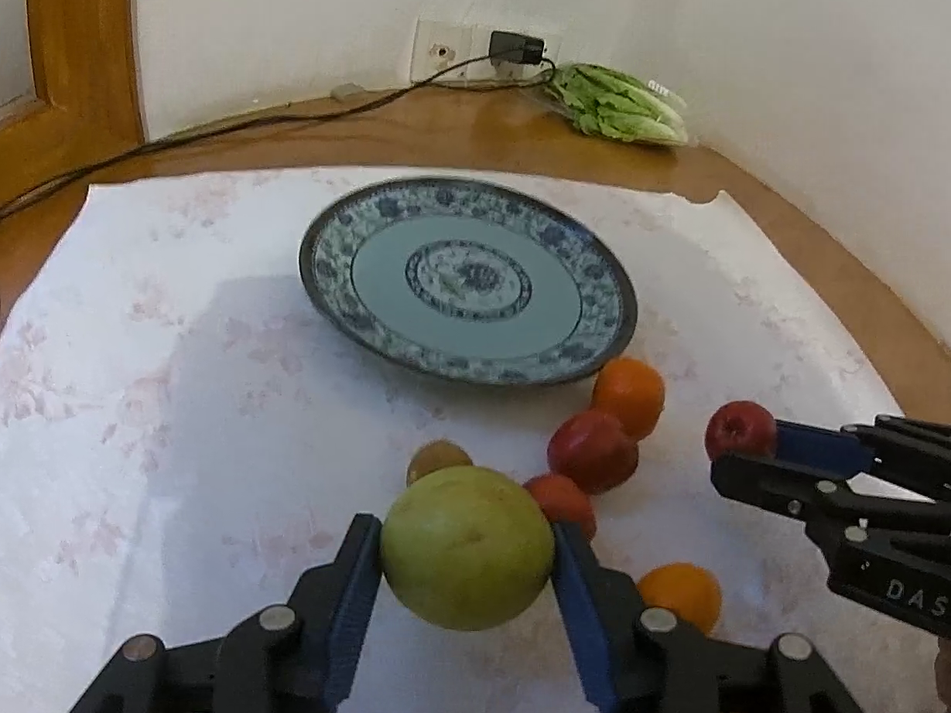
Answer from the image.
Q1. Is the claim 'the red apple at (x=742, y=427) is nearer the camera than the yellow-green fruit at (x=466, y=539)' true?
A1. no

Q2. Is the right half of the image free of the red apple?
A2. no

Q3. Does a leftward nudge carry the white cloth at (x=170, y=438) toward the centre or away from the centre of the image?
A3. away from the centre

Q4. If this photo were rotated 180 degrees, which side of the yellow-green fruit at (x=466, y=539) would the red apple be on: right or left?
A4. left

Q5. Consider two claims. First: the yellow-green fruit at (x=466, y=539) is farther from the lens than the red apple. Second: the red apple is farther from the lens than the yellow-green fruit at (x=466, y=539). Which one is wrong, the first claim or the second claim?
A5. the first claim

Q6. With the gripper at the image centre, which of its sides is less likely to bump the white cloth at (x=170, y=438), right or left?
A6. right

